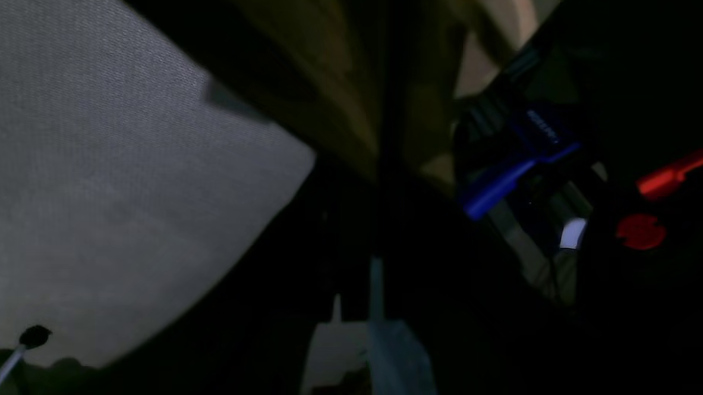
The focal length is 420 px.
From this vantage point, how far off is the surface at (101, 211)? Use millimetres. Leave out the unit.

191

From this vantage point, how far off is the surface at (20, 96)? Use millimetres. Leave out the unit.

146

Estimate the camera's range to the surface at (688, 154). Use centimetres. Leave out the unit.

21.7

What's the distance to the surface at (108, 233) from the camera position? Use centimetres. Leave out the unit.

20.1

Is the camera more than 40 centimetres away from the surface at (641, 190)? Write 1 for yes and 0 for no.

0

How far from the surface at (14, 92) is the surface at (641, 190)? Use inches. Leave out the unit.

11.3

